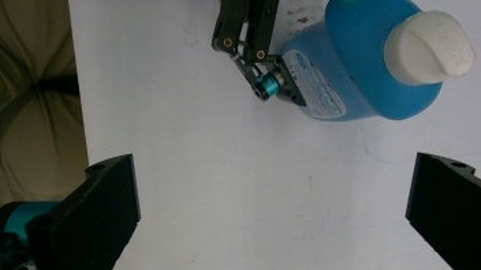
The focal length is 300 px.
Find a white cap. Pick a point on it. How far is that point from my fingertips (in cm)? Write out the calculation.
Where the fingertips would meet: pixel (263, 164), depth ≈ 11.2 cm
White cap: pixel (428, 48), depth ≈ 13.1 cm
Ahead = object depth − fingertip depth = 13.1 − 11.2 = 1.9 cm
Right of the fingertips ≈ 7.5 cm
Down from the fingertips ≈ -5.0 cm
Straight-line distance = √(ahead² + right² + down²) = √(1.9² + 7.5² + (-5.0)²) = 9.2 cm
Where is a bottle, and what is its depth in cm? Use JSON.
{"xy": [354, 59], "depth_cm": 16.2}
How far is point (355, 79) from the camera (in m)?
0.167
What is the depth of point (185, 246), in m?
0.332
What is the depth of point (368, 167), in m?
0.336
